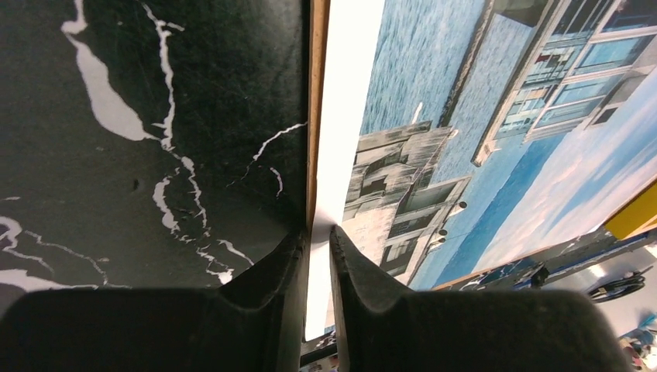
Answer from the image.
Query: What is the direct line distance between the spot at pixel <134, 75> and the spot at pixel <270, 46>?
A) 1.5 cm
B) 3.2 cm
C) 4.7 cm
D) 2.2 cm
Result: B
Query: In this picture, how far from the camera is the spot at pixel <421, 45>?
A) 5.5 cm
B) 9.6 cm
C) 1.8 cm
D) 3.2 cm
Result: B
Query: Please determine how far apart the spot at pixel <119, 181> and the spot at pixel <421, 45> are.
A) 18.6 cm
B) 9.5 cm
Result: B
